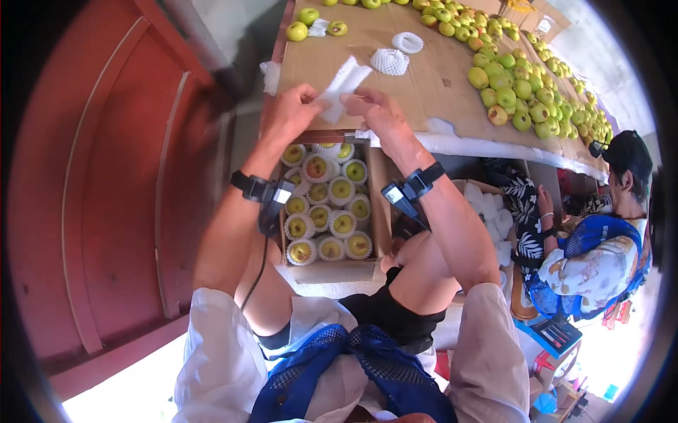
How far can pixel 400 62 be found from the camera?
1.370 ft

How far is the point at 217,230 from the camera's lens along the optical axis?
0.863ft

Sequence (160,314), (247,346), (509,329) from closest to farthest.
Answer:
(509,329)
(247,346)
(160,314)

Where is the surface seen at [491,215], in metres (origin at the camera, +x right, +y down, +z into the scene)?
(0.533, -0.013, 0.610)

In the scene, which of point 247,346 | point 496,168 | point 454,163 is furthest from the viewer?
point 454,163

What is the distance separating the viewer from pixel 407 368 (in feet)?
0.86

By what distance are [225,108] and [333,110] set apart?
0.79 m

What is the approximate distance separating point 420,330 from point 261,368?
13.86 inches

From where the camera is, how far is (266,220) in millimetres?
810

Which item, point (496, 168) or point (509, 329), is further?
point (496, 168)

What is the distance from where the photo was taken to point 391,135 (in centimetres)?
28.5

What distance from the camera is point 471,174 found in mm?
761

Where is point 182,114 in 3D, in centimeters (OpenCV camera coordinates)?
(-49.1, -33.3, 49.8)

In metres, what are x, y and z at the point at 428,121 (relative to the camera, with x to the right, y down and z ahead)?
(0.212, -0.226, 0.436)

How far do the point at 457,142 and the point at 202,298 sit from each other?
586mm

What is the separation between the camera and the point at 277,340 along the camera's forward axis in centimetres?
41.2

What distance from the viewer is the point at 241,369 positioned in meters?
0.22

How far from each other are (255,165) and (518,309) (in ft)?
3.26

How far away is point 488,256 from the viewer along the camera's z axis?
10.39 inches

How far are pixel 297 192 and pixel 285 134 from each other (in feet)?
1.08

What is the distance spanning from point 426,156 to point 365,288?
65.9 centimetres

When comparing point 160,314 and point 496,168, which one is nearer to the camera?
point 160,314
